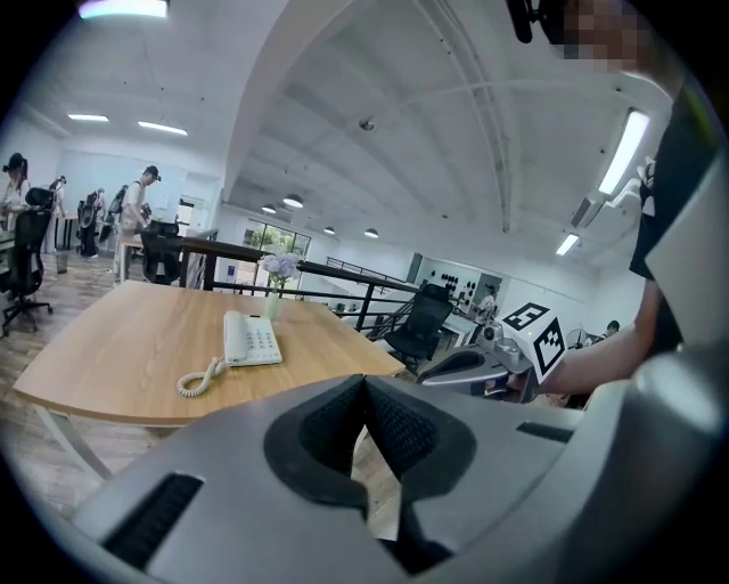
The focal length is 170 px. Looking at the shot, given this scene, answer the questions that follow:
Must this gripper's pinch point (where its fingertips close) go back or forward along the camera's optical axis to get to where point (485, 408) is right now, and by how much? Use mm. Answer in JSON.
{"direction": "back", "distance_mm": 56}

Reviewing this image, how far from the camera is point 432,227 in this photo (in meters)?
5.487

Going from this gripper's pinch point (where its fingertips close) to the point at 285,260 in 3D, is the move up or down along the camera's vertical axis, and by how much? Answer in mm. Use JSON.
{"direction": "up", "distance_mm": 180}

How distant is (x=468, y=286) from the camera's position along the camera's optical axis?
19.471 feet

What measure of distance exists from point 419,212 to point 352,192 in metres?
2.278

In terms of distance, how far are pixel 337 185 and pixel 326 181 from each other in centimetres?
35.6

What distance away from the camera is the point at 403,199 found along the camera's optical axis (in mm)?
4698

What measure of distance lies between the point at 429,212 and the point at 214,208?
6.341m

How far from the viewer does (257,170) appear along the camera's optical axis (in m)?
4.141

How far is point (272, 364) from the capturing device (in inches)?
18.10

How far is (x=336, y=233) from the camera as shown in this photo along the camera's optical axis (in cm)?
666.2

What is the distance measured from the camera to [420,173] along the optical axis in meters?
3.423

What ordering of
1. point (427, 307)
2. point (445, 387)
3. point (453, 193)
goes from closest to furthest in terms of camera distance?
point (445, 387) < point (427, 307) < point (453, 193)

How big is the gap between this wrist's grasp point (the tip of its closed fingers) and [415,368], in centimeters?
227.9

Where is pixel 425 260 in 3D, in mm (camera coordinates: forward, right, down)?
(6648, 2520, -1277)

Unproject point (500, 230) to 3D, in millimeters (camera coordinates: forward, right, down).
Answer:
(4168, 4099, -1828)

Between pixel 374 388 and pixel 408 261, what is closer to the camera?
pixel 374 388

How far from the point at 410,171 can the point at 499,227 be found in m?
3.217

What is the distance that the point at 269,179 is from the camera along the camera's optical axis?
182.69 inches

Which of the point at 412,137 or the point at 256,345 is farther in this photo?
the point at 412,137

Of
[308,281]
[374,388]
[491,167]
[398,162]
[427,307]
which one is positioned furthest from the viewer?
[308,281]

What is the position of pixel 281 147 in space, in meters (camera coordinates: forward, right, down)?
(3.203, -1.953, -3.494)

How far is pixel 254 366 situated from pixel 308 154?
4807mm

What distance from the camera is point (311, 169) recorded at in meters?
4.027

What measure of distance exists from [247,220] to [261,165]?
2.503 meters

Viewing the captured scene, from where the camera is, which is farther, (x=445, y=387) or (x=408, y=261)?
(x=408, y=261)

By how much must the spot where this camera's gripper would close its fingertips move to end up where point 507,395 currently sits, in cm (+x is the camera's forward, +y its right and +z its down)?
(5.7, 18.3, 8.3)
